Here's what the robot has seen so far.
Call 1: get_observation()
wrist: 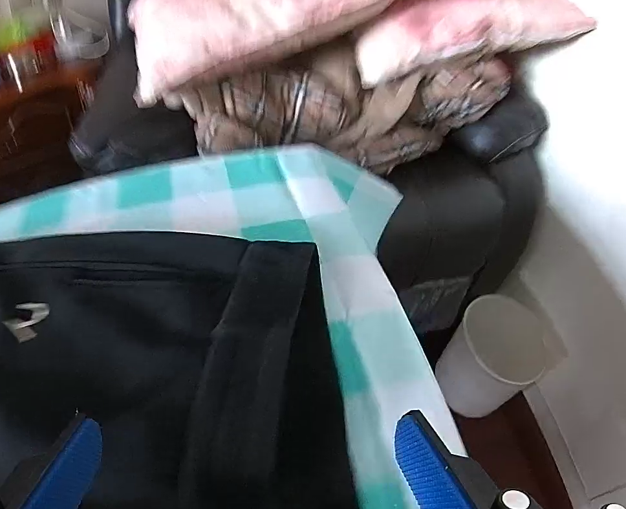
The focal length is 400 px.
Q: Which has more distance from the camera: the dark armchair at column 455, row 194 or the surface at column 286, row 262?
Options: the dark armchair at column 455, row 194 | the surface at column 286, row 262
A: the dark armchair at column 455, row 194
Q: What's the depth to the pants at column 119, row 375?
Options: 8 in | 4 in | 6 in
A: 8 in
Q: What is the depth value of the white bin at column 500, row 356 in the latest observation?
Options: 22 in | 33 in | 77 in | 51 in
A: 33 in
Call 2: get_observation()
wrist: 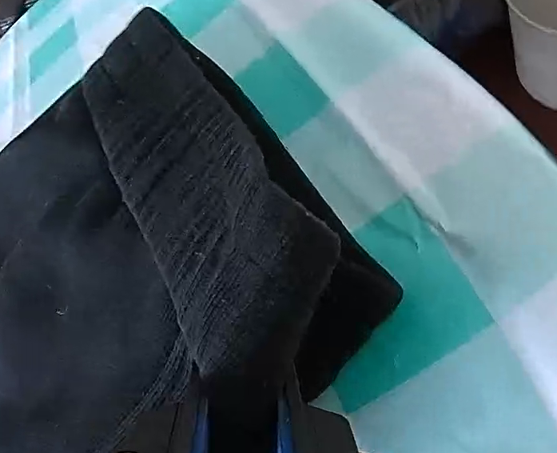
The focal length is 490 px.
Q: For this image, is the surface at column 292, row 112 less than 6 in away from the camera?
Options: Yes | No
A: No
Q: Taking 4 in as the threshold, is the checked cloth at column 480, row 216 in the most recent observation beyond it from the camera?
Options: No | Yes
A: Yes
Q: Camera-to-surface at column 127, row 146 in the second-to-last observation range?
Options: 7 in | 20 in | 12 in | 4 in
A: 20 in
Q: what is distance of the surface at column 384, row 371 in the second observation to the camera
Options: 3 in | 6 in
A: 6 in
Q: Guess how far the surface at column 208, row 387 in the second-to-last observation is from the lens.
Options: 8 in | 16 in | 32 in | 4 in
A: 8 in
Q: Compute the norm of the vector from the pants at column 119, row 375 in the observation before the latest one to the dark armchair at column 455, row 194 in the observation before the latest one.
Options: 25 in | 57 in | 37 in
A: 25 in
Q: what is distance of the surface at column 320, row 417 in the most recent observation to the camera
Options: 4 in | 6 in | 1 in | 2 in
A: 4 in
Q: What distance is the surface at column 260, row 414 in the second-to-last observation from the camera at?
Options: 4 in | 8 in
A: 8 in
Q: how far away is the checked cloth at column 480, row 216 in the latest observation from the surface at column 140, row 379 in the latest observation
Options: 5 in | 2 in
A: 5 in
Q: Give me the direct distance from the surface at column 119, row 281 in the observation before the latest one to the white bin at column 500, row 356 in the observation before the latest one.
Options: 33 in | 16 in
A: 33 in
